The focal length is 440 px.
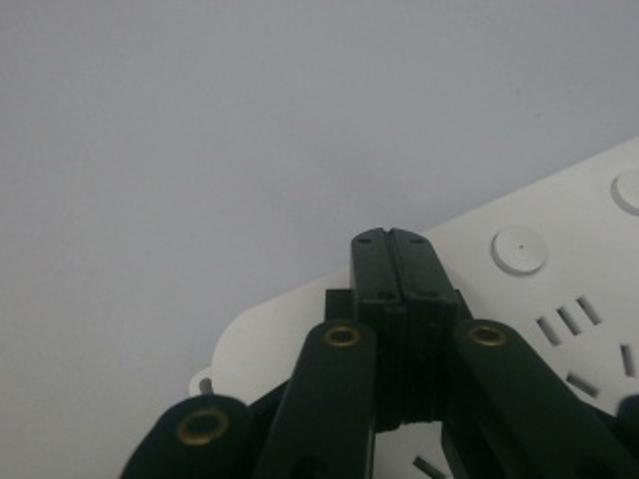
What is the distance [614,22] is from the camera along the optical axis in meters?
0.194

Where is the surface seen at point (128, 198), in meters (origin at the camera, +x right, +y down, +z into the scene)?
(-0.071, -0.015, 0.166)

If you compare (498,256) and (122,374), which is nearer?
(498,256)

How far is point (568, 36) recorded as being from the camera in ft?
0.629

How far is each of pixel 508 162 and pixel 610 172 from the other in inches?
1.74

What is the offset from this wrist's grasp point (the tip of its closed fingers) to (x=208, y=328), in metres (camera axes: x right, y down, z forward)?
(-0.050, 0.022, 0.031)

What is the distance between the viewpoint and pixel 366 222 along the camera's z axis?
0.156 meters

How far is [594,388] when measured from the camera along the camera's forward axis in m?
0.098

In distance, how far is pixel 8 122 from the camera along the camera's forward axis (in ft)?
0.608

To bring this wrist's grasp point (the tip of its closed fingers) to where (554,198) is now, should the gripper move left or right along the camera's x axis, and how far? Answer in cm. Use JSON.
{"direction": "right", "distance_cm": 5.3}

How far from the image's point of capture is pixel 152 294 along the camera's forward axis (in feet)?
0.489

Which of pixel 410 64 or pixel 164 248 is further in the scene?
pixel 410 64

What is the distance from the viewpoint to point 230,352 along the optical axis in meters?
0.107

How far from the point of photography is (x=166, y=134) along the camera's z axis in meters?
0.178

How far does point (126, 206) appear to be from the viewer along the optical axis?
16.5 centimetres

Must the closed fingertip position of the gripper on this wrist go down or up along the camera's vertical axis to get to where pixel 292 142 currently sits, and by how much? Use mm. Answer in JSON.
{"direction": "up", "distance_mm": 45}

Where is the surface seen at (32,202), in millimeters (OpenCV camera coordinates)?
(-108, -14, 168)

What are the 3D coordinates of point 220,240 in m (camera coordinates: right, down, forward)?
(-0.035, 0.000, 0.157)

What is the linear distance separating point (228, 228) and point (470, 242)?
0.085 meters

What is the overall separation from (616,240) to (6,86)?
0.241 metres

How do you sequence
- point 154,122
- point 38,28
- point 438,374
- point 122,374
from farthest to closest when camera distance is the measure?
point 38,28 → point 154,122 → point 122,374 → point 438,374

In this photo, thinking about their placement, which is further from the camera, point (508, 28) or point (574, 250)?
point (508, 28)

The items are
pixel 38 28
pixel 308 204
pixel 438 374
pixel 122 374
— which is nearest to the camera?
pixel 438 374

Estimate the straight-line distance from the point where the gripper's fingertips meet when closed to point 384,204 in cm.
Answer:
5.2

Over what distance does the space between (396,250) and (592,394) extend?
59 mm

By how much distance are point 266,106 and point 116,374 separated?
0.377 ft

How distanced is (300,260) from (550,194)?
0.081 m
